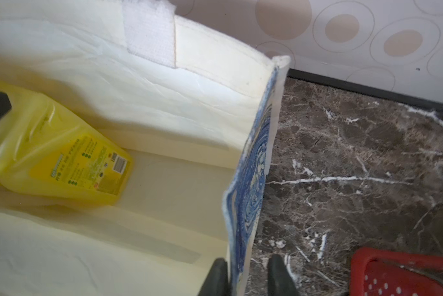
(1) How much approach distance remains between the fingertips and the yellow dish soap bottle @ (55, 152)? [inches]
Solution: roughly 5.6 inches
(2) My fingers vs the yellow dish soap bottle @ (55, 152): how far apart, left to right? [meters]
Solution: 0.212 meters left
